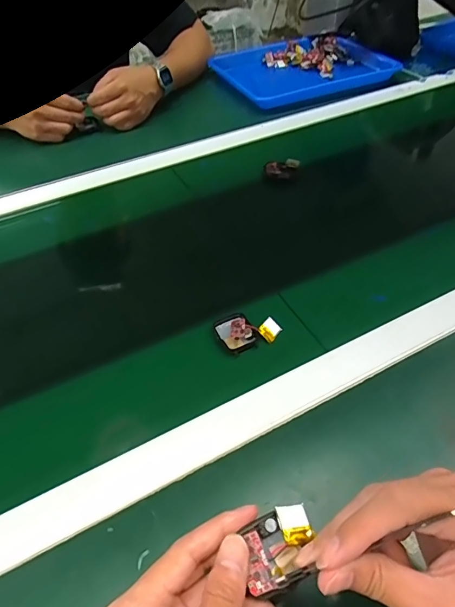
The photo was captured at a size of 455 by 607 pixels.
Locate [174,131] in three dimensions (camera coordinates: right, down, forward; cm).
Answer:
(-10.0, -32.2, 79.4)

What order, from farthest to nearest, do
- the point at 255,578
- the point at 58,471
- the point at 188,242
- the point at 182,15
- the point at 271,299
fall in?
the point at 188,242
the point at 182,15
the point at 271,299
the point at 58,471
the point at 255,578

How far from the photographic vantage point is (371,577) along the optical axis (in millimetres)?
217

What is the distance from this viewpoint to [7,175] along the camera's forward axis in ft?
2.367

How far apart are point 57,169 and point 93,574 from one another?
2.113 ft

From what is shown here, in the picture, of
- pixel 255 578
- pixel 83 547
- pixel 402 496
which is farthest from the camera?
pixel 83 547

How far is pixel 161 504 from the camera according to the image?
327 mm

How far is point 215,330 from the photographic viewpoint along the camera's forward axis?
1.415 feet

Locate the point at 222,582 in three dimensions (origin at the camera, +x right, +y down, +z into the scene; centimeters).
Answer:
(-0.3, 14.8, 22.5)

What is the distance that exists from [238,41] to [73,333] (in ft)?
5.848

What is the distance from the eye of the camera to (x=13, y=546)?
35.0cm

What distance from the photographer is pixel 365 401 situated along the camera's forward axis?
14.92 inches

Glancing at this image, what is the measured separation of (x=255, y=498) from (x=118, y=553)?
10.7 centimetres

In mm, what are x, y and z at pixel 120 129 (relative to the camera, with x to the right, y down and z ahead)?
(-184, -299, 729)

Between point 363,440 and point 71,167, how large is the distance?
652 millimetres

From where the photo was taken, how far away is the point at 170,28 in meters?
0.871

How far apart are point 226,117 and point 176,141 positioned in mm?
105

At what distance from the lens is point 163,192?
3.288ft

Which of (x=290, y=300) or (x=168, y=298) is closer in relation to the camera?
(x=290, y=300)

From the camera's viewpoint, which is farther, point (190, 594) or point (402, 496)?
point (190, 594)

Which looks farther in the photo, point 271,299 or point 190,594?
point 271,299

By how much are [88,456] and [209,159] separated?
0.814m

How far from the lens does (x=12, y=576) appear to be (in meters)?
0.296
